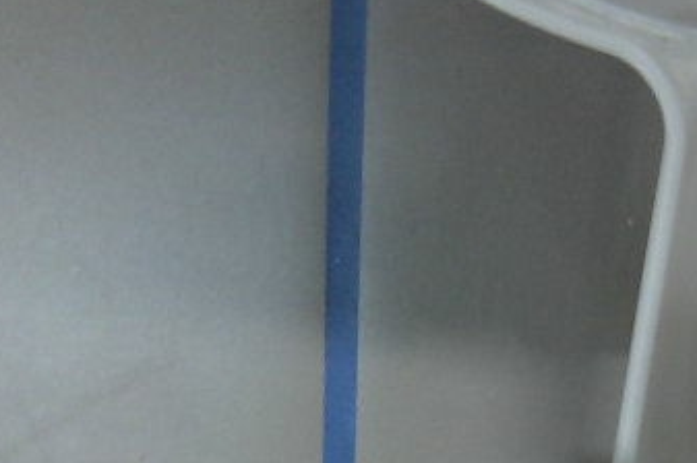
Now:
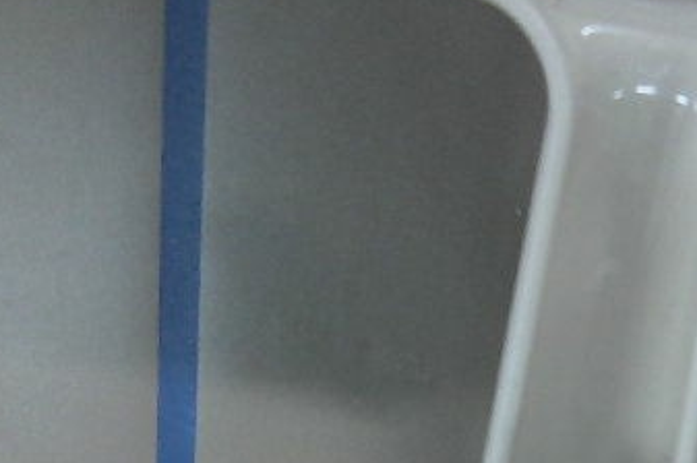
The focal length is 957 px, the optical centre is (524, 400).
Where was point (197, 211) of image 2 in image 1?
[357, 234]
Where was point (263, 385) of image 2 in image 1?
[414, 380]
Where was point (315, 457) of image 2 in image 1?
[459, 441]
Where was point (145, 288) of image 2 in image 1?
[314, 301]
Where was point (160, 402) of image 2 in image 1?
[326, 397]
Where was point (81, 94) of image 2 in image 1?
[261, 140]
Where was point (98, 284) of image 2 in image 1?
[275, 299]
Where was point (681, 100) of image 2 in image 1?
out of view
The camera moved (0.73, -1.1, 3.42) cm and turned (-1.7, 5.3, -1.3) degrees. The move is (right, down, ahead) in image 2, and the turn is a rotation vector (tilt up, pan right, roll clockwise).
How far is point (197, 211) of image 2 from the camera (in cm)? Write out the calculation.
Match in image 1: (357, 234)
Lens distortion: small
Without the rotation = (357, 234) rotated by (1.7, -5.3, 1.3) degrees = (267, 196)
Disparity in x = 267 - 197 = 70 px
Pixels from centre = 267 - 524 = -257 px
Depth = (focal length * move right - pixels from centre * move ahead) / disparity = (957 * 0.73 - (-257) * 3.42) / 70 = (698.61 - (-878.94)) / 70 = 1577.55 / 70 = 22.5 cm
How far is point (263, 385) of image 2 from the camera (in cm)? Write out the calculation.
Match in image 1: (414, 380)
Lens distortion: small
Without the rotation = (414, 380) rotated by (1.7, -5.3, 1.3) degrees = (324, 347)
Disparity in x = 324 - 263 = 61 px
Pixels from centre = 324 - 524 = -200 px
Depth = (focal length * move right - pixels from centre * move ahead) / disparity = (957 * 0.73 - (-200) * 3.42) / 61 = (698.61 - (-684)) / 61 = 1382.61 / 61 = 22.7 cm
